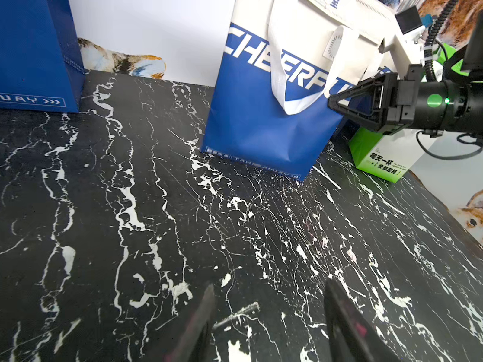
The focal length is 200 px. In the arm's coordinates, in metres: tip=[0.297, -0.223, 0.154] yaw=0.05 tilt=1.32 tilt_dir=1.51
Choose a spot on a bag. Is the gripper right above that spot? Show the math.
Bag: pixel (264, 125)
Where the gripper would land: (211, 349)
Error right in the image ≈ 0.013 m
Error up in the image ≈ 0.246 m
Image right, in the arm's axes = (cos(yaw), sin(yaw)) = (cos(0.05), sin(0.05)) = (0.999, 0.050)
Image up, in the arm's axes = (-sin(yaw), cos(yaw)) = (-0.050, 0.999)
Move = error right × image right + error up × image up = 0.013 × (0.999, 0.050) + 0.246 × (-0.050, 0.999) = (0.001, 0.246) m
Goal = tip + move = (0.297, -0.223) + (0.001, 0.246) = (0.298, 0.023) m
Length of the move = √(0.001² + 0.246²) = 0.246 m
Lined up (within 0.02 m)? 0.246 ≥ 0.02, so no
